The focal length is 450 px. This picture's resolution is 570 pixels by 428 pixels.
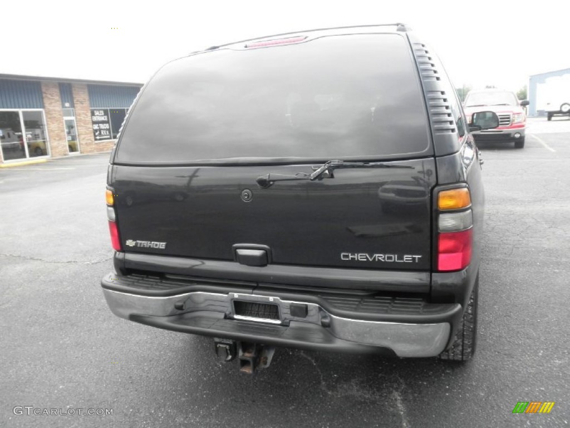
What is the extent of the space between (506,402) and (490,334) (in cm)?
77

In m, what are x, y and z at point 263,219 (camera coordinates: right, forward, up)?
(-0.11, 2.30, -0.03)

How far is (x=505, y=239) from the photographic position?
5.23 metres

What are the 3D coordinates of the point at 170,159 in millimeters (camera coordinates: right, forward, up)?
(-638, 2486, 306)

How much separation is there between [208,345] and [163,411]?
0.71 m

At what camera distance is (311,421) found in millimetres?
2422

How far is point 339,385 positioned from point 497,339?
1227mm

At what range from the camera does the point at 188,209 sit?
246 cm

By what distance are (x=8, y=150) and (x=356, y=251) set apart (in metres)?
22.3

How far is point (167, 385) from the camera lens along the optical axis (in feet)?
9.19

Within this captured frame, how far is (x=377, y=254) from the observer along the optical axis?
2160 millimetres

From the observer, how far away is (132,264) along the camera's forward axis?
270 centimetres

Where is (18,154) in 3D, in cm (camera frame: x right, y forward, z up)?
(-1236, 2062, 277)

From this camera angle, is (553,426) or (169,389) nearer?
(553,426)

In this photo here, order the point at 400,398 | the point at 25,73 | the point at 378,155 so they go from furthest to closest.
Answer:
the point at 25,73, the point at 400,398, the point at 378,155

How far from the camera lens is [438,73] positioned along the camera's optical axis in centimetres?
237

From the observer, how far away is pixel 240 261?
2396 millimetres

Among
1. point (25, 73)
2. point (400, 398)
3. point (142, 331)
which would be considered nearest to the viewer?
point (400, 398)

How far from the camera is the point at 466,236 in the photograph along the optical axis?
2.11 m

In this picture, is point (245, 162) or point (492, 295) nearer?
point (245, 162)

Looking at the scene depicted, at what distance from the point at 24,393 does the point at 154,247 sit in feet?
4.20

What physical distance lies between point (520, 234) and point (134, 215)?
15.4 ft
